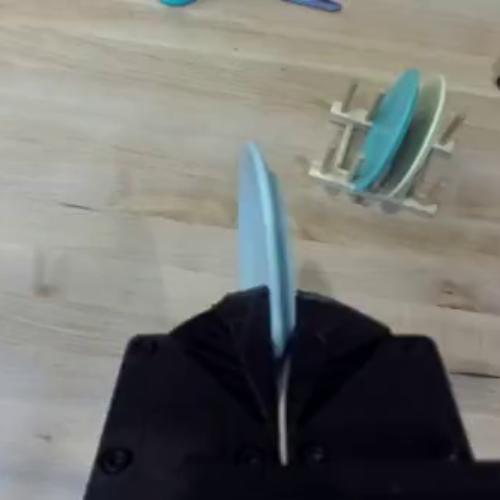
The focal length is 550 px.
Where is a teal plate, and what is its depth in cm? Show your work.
Pixel: (392, 128)
Opposite edges: (365, 190), (408, 69)
Apparent size = √((408 - 365)² + (190 - 69)²) = 128 px
True size ≈ 11.2 cm
Depth = focal length · true size / apparent size = 550 · 11.2 / 128 = 48.1 cm
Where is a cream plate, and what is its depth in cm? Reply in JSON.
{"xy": [431, 123], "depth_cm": 42.8}
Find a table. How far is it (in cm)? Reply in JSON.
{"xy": [15, 195], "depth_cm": 52.4}
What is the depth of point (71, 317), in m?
0.50
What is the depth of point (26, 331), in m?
0.50
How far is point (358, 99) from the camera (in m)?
0.56
